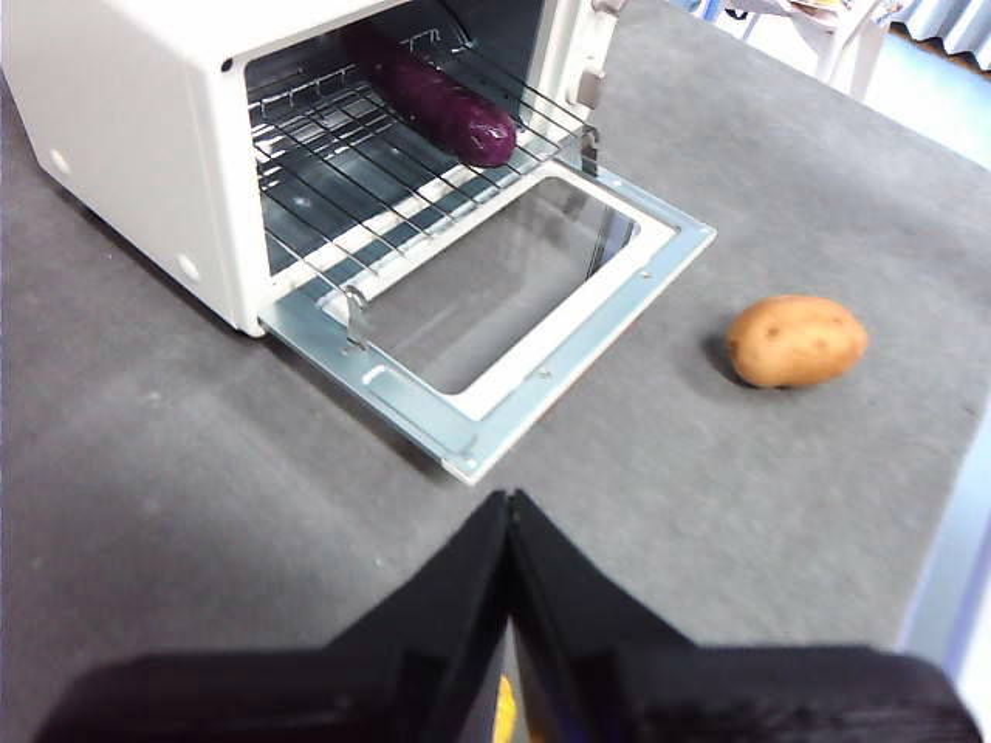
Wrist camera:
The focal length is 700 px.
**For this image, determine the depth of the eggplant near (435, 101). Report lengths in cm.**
Around 49.9 centimeters.

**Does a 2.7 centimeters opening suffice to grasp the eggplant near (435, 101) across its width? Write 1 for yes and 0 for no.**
0

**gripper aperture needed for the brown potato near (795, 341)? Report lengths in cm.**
Around 6.3 centimeters.

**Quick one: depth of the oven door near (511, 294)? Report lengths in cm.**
Around 51.3 centimeters.

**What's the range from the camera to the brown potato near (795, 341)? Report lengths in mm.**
Around 461 millimeters.

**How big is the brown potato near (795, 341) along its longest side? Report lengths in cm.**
Around 9.3 centimeters.

